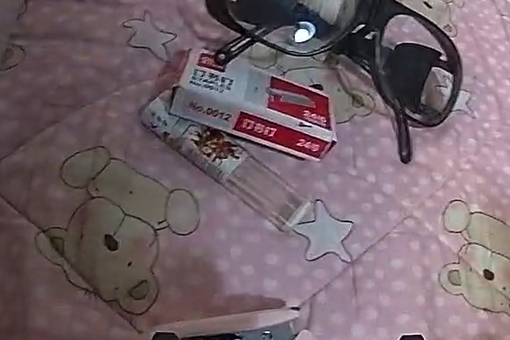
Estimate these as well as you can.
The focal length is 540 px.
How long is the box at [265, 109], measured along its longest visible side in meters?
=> 0.070 m
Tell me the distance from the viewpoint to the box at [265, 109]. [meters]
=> 0.220 m
